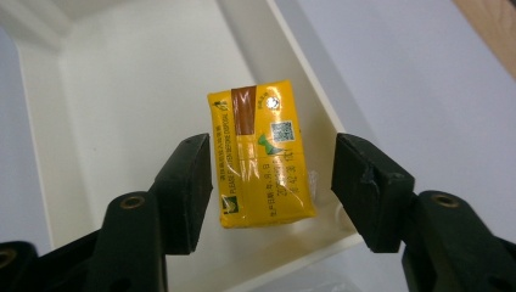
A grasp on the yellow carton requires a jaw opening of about 3.7cm.
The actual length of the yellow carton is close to 6.2cm.
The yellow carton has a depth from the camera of 11.5cm.
